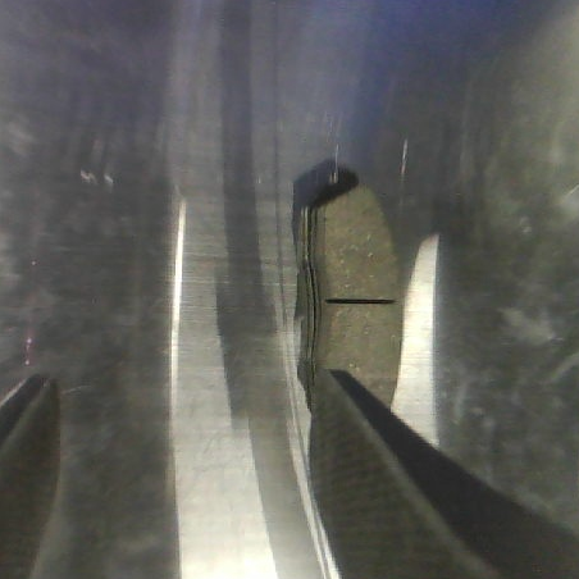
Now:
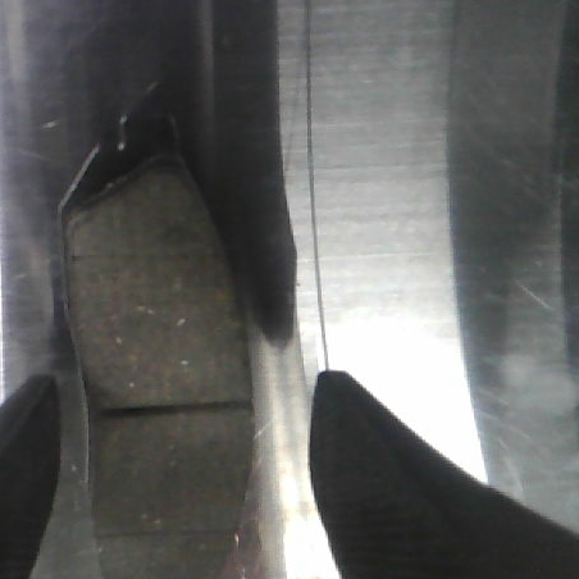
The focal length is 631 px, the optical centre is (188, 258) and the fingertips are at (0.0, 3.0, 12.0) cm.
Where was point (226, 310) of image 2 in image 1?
[390, 250]
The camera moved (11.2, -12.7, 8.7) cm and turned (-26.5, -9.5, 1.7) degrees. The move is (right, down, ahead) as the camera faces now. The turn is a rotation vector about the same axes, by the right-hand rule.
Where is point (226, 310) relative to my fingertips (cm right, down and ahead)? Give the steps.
Match in image 1: (390, 250)
Lens distortion: small
Corrected for the turn = (390, 250) rotated by (26.5, 9.5, -1.7) degrees = (546, -91)
Parallax in y = -91 - 310 = -401 px
Pixels from centre = -91 - 258 = -349 px
Depth = (focal length × move down - pixels from centre × move ahead) / parallax = (631 × (-12.7) - (-349) × 8.7) / (-401) = (-8013.7 - (-3036.3)) / (-401) = -4977.4 / (-401) = 12.4 cm
Right of the camera = (x - centre x) × depth / focal length = (226 - 188) × 12.4 / 631 = 0.7 cm
Down from the camera = (y - centre y) × depth / focal length = (310 - 258) × 12.4 / 631 = 1.0 cm
Offset = (right, down, depth) - fingertips = (0.7, 1.0, 12.4) - (0.0, 3.0, 12.0) = (0.7, -2.0, 0.4) cm
Would closing now pinch that exact spot? maybe
